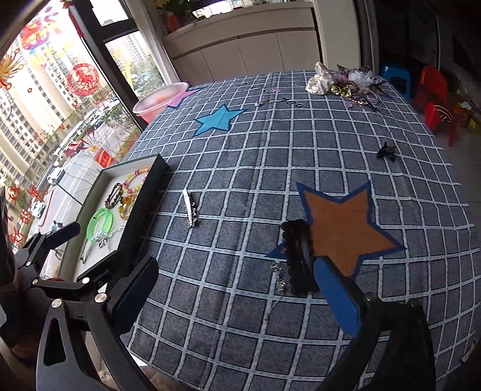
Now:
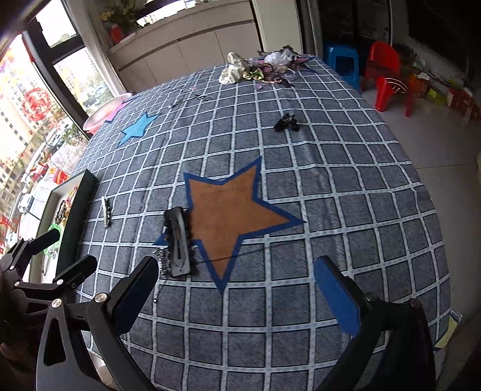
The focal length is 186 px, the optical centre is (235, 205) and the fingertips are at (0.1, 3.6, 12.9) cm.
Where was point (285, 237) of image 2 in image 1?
[393, 260]
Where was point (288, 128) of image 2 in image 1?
[386, 156]
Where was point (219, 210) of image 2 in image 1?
[339, 229]
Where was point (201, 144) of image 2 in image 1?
[309, 154]
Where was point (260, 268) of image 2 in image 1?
[374, 286]
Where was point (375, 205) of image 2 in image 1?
[446, 239]
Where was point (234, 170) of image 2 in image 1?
[349, 190]
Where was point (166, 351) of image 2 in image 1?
[268, 368]
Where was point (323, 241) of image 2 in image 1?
[416, 266]
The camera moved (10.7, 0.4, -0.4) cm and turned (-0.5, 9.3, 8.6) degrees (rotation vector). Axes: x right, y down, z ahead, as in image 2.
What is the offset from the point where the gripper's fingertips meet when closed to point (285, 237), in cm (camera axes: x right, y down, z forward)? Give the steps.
Same point in image 1: (393, 260)
Lens distortion: too large to triangulate
Estimated depth ≈ 17.1 cm
Right of the camera ≈ 4.8 cm
Down from the camera ≈ 3.1 cm
From the fingertips = (right, down, depth) - fingertips = (4.8, 3.1, 17.1) - (0.1, 3.6, 12.9) = (4.7, -0.5, 4.2) cm
Between the fingers? no
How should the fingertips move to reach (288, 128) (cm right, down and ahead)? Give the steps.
Same point in image 1: (386, 156)
Lens distortion: too large to triangulate
Estimated depth ≈ 24.7 cm
Right of the camera ≈ 7.7 cm
Down from the camera ≈ -11.3 cm
From the fingertips = (right, down, depth) - fingertips = (7.7, -11.3, 24.7) - (0.1, 3.6, 12.9) = (7.6, -14.9, 11.8) cm
Between the fingers? no
